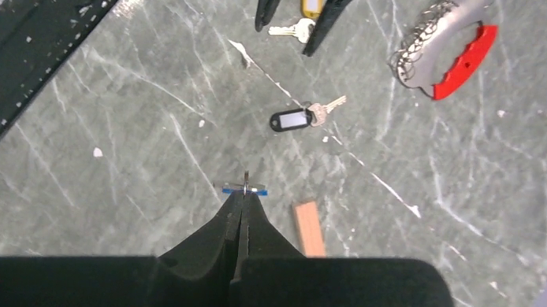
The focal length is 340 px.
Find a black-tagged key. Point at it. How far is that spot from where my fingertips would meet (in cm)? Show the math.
Where the fingertips would meet: pixel (242, 202), depth ≈ 14.9 cm
Black-tagged key: pixel (295, 119), depth ≈ 37.9 cm
Ahead = object depth - fingertip depth = 37.9 - 14.9 = 23.0 cm
Right of the fingertips ≈ 4.9 cm
Down from the fingertips ≈ -6.3 cm
Straight-line distance = sqrt(ahead^2 + right^2 + down^2) = sqrt(23.0^2 + 4.9^2 + (-6.3)^2) = 24.3 cm
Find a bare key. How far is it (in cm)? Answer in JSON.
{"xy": [320, 109], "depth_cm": 38.8}
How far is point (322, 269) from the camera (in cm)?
3.3
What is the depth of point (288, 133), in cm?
38.4
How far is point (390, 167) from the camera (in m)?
0.425
